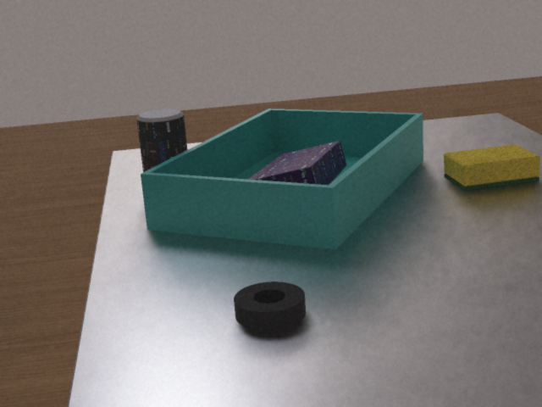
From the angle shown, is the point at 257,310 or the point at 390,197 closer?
the point at 257,310

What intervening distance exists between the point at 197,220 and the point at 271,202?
0.109 meters

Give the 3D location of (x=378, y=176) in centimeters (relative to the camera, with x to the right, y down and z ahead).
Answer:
(14.2, -3.5, 109.6)

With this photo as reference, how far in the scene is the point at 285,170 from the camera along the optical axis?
1.043 metres

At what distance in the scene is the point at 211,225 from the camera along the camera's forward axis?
1.034 m

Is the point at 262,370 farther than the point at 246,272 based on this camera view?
No

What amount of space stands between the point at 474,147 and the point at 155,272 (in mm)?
632

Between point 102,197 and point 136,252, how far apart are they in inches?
120.45

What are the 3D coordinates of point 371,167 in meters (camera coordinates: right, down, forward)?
(0.128, -0.046, 1.065)

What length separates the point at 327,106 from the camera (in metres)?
5.599

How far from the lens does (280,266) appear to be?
0.932m

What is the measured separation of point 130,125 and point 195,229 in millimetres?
4529

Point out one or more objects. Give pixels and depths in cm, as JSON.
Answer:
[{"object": "sponge", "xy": [491, 167], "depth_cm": 113.6}]

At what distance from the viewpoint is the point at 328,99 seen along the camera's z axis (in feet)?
19.059

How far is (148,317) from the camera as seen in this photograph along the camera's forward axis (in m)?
0.832

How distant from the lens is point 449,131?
145.8 centimetres

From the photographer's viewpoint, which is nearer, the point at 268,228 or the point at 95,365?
the point at 95,365

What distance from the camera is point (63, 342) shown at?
8.469 ft
